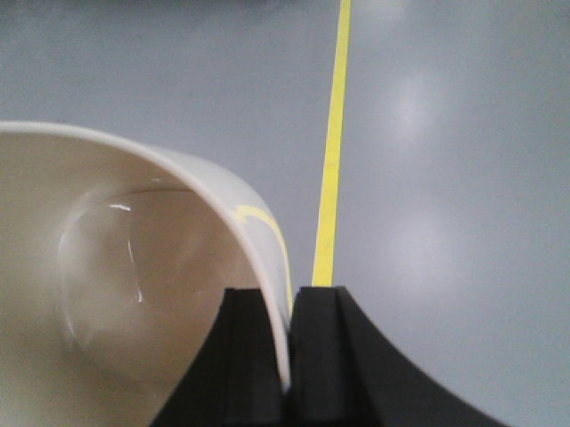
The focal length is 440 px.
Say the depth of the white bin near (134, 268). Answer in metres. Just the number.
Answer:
0.207
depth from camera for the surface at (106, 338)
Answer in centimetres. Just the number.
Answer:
19.6
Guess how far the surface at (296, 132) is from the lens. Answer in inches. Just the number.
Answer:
65.5
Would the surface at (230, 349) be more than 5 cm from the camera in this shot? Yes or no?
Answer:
Yes
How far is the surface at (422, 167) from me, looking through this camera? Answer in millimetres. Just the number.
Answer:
1516
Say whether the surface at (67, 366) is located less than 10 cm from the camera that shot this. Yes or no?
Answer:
No
